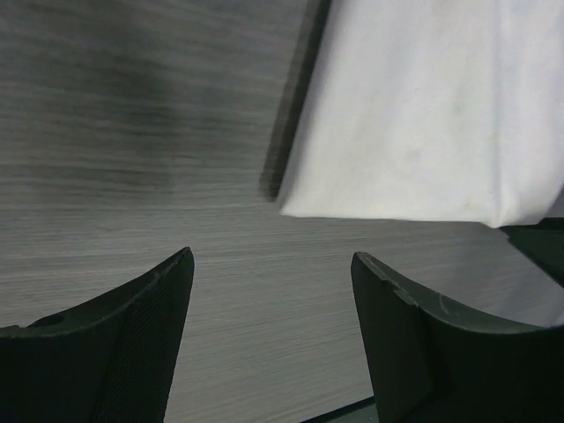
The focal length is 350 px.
fingertips to the cloth at <432, 121> along approach axis - 88 millimetres
the cloth at <432, 121> lateral position vs fingertips - 91 millimetres to the right
